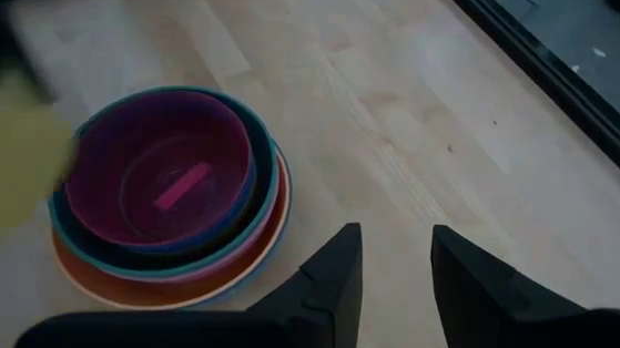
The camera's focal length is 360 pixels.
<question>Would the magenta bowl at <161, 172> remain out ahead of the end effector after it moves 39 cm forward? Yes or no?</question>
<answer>no</answer>
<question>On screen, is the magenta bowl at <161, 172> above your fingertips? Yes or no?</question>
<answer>yes</answer>
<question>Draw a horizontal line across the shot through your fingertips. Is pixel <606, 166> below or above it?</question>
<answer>above</answer>
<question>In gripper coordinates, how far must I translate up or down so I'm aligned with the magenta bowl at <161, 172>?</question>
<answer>down: 3.9 cm</answer>
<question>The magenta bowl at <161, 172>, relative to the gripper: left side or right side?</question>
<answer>left</answer>
